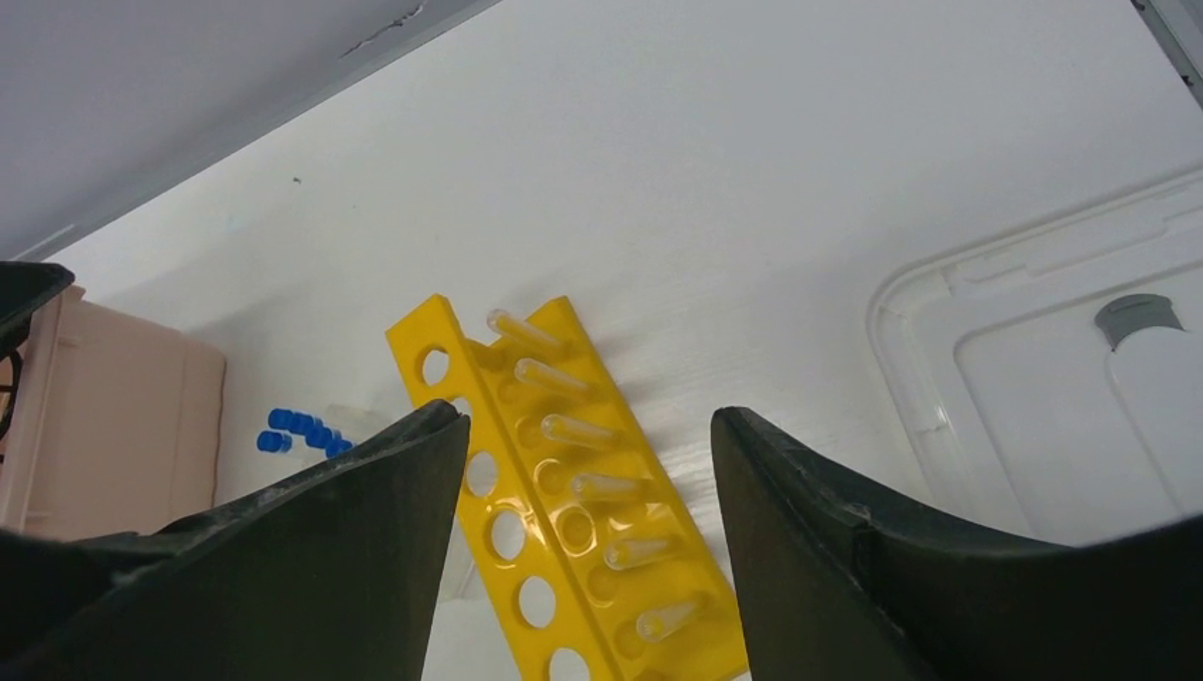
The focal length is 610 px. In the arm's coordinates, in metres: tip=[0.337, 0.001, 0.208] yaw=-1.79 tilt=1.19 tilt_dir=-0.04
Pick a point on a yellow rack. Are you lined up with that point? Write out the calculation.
Yellow rack: at (532, 508)
Where the gripper would land, going straight down: (744, 468)
Error right in the picture ≈ -0.079 m
Error up in the picture ≈ -0.022 m
Picture right, in the arm's axes = (cos(yaw), sin(yaw)) = (cos(-1.79), sin(-1.79)) = (-0.217, -0.976)
Picture up, in the arm's axes = (-sin(yaw), cos(yaw)) = (0.976, -0.217)
Move = error right × picture right + error up × picture up = -0.079 × (-0.217, -0.976) + (-0.022) × (0.976, -0.217) = (-0.004, 0.082) m
Goal = tip + move = (0.337, 0.001) + (-0.004, 0.082) = (0.333, 0.083) m
Distance to move = √((-0.004)² + 0.082²) = 0.082 m
Lined up (within 0.02 m)? 0.082 ≥ 0.02, so no
